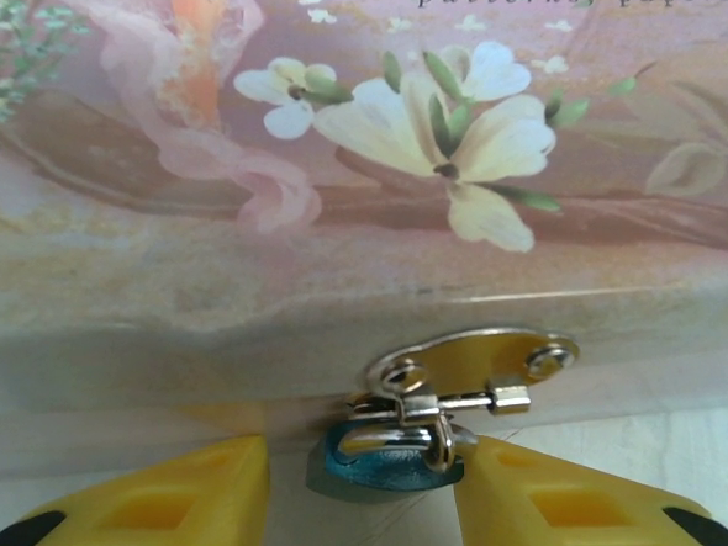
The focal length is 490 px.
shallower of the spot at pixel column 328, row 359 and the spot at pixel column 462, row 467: The spot at pixel column 328, row 359.
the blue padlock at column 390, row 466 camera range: 9.0 centimetres.
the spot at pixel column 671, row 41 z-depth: 8.2 centimetres.
